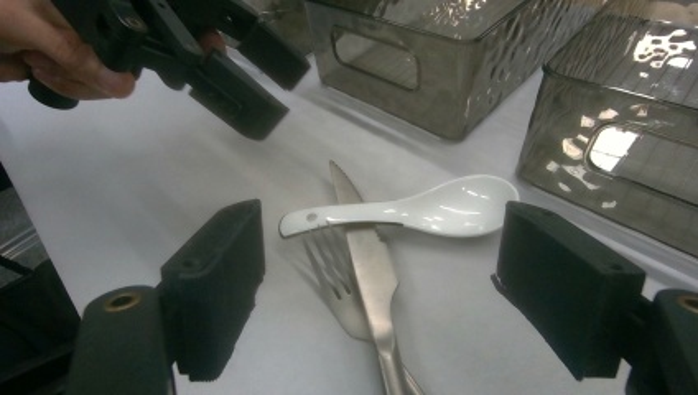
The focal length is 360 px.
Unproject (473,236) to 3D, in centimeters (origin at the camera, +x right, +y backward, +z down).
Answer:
(6.7, -19.3, 2.1)

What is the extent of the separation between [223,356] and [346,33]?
254mm

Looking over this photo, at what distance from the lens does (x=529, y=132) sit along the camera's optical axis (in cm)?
20.3

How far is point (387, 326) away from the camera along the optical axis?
0.544 feet

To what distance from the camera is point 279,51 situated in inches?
8.82

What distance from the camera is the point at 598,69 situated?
28.1 cm

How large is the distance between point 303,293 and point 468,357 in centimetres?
8.9

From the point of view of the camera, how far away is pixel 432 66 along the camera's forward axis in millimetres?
226

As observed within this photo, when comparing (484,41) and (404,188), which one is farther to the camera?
(404,188)

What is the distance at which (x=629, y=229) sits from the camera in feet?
0.64

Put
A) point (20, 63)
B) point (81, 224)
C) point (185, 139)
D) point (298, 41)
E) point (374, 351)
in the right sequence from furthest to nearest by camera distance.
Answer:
point (298, 41)
point (185, 139)
point (81, 224)
point (20, 63)
point (374, 351)

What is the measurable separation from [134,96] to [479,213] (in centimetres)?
34.8

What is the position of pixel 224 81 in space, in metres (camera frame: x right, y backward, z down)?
(-0.054, -0.156, -0.051)

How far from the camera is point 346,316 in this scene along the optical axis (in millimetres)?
182

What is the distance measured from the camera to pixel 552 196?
21.8cm

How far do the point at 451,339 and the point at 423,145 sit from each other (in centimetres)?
14.0

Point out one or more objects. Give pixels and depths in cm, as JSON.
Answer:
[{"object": "steel knife", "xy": [366, 254], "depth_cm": 19.1}, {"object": "white ceramic spoon", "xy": [412, 213], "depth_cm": 20.5}, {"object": "fork", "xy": [333, 278], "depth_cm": 19.6}]

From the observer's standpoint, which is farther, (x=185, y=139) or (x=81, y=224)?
(x=185, y=139)
